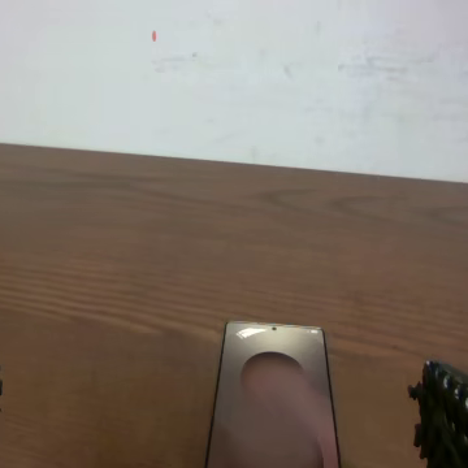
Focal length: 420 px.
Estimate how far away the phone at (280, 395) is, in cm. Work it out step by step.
Physical span: about 7.9 cm
Edge pixels: (216, 395), (330, 395)
Span in pixels = 330 - 216 = 114 px
Depth = focal length * physical span / span in pixels = 420 * 7.9 / 114 = 29.1 cm
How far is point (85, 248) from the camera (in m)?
0.429
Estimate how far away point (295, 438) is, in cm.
26.3
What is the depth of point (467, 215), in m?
0.518
